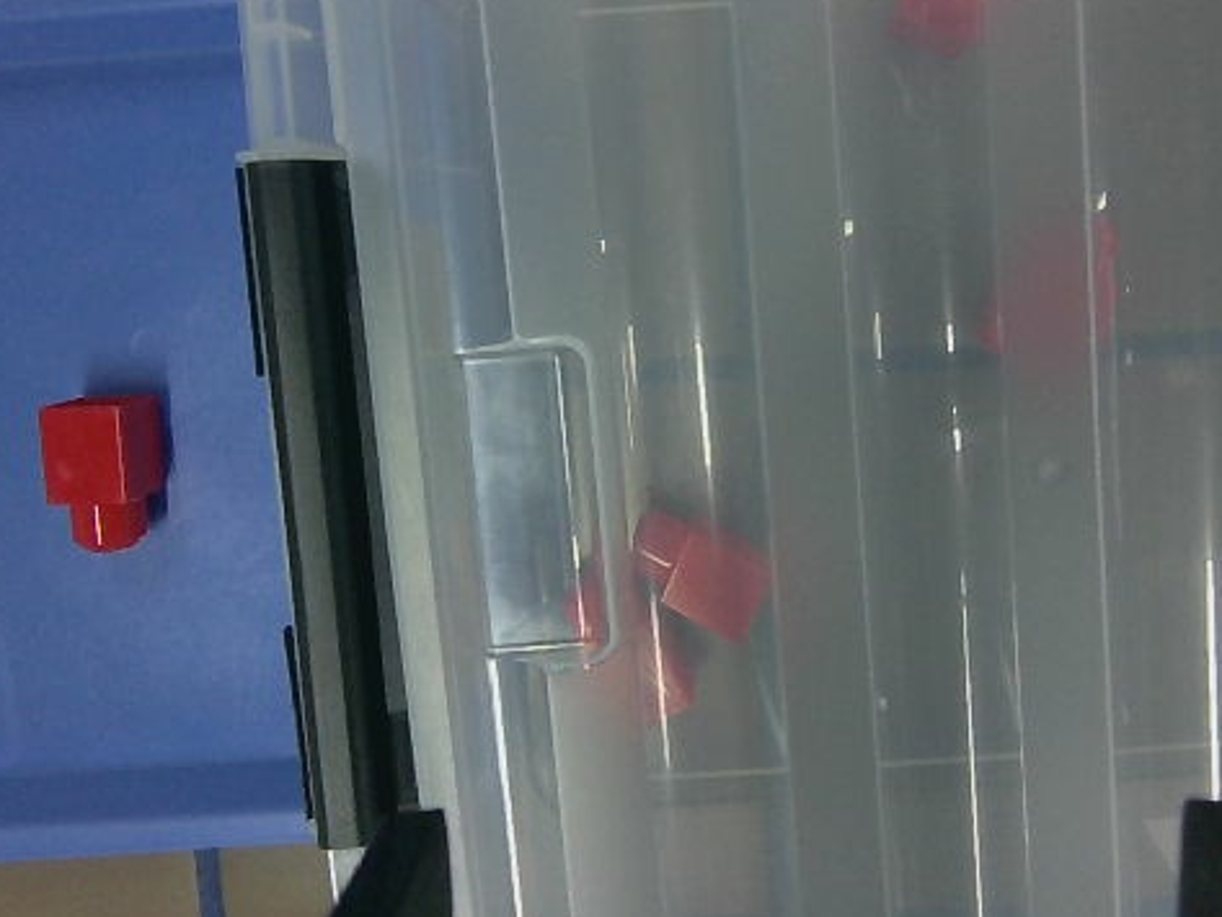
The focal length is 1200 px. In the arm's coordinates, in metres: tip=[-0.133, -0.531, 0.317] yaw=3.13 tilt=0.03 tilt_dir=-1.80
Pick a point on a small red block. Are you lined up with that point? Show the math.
Small red block: at (99, 463)
Going straight down, the gripper lands at: (747, 481)
Error right in the image ≈ -0.241 m
Error up in the image ≈ 0.017 m
Image right, in the arm's axes = (cos(yaw), sin(yaw)) = (cos(3.13), sin(3.13)) = (-1.000, 0.012)
Image up, in the arm's axes = (-sin(yaw), cos(yaw)) = (-0.012, -1.000)
Move = error right · image right + error up · image up = -0.241 · (-1.000, 0.012) + 0.017 · (-0.012, -1.000) = (0.241, -0.020) m
Goal = tip + move = (-0.133, -0.531) + (0.241, -0.020) = (0.108, -0.551) m
Distance to move = √(0.241² + (-0.020)²) = 0.242 m
Lined up (within 0.02 m)? 0.242 ≥ 0.02, so no
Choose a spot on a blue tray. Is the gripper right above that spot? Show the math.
Blue tray: at (40, 164)
Going straight down, the gripper lands at: (747, 481)
Error right in the image ≈ -0.269 m
Error up in the image ≈ 0.131 m
Image right, in the arm's axes = (cos(yaw), sin(yaw)) = (cos(3.13), sin(3.13)) = (-1.000, 0.012)
Image up, in the arm's axes = (-sin(yaw), cos(yaw)) = (-0.012, -1.000)
Move = error right · image right + error up · image up = -0.269 · (-1.000, 0.012) + 0.131 · (-0.012, -1.000) = (0.267, -0.134) m
Goal = tip + move = (-0.133, -0.531) + (0.267, -0.134) = (0.134, -0.665) m
Distance to move = √(0.267² + (-0.134)²) = 0.299 m
Lined up (within 0.02 m)? 0.299 ≥ 0.02, so no
